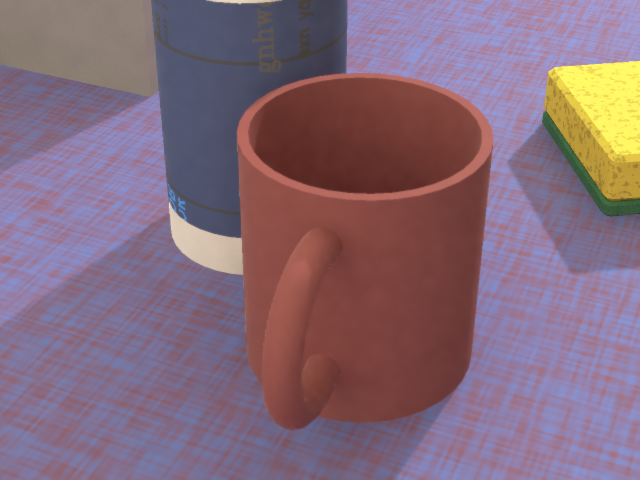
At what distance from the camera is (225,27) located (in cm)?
33.3

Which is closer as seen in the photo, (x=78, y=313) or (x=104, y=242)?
(x=78, y=313)

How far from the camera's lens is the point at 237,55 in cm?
33.7

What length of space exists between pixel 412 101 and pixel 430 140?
0.013m

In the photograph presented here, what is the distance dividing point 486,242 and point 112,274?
0.129 meters

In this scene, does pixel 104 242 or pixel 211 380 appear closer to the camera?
pixel 211 380

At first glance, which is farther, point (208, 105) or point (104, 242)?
point (104, 242)

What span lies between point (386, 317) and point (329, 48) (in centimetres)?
9.2

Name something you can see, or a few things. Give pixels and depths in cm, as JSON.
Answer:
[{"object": "mug", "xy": [370, 244], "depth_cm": 29.1}]

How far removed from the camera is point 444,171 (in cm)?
34.2

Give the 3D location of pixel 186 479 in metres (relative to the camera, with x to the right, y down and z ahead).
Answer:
(-0.036, 0.064, 0.308)

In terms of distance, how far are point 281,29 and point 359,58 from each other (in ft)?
0.612

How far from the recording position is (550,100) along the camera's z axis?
0.456 metres

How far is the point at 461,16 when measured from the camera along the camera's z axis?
1.824ft

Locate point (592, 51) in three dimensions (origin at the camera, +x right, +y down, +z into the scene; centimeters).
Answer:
(12.5, -8.6, 52.5)

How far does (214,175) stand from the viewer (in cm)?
36.4

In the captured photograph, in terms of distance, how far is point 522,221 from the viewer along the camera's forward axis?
411 mm

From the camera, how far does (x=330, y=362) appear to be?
0.313 meters
